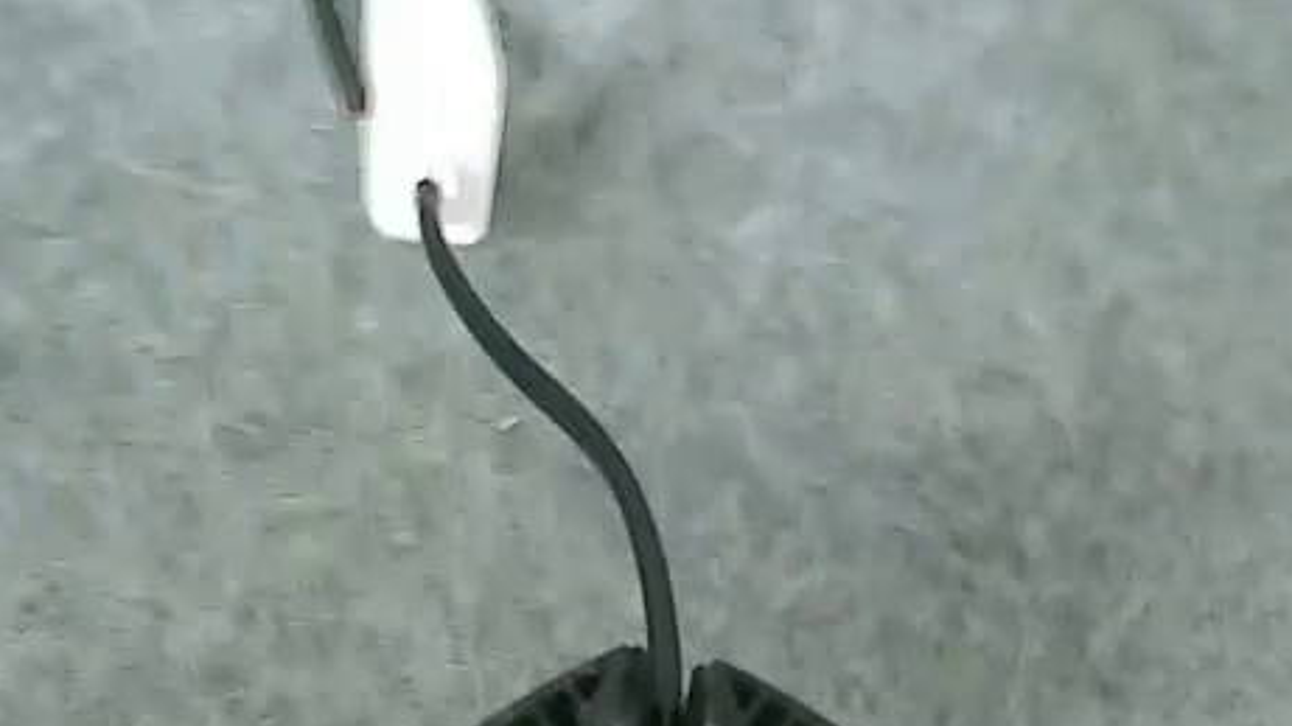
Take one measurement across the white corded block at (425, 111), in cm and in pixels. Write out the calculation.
Real size ≈ 2.4 cm
Opposite edges: (368, 110), (503, 113)
Apparent size = √((503 − 368)² + (113 − 110)²) = 135 px
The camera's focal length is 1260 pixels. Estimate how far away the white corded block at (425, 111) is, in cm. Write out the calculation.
Distance = focal length × real size ÷ apparent size = 1260 × 2.4 ÷ 135 = 22.4 cm
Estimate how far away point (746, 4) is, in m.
0.26
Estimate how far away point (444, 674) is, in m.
0.25
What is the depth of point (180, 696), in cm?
23.9
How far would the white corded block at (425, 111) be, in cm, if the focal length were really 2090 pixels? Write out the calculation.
Distance = focal length × real size ÷ apparent size = 2090 × 2.4 ÷ 135 = 37.2 cm
